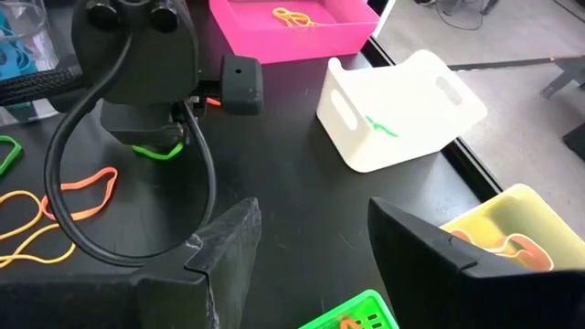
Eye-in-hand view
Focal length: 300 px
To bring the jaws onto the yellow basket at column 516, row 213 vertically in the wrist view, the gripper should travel 12.6 cm down.
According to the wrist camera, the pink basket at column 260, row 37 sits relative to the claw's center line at 7.3 cm up.
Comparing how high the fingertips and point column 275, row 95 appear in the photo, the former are lower.
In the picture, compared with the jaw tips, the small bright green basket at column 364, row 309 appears lower.
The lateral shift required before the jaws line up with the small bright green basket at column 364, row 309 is 4.9 cm right.
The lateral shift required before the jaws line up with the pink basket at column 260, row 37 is 5.4 cm left.
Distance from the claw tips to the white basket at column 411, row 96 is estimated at 41.8 cm.
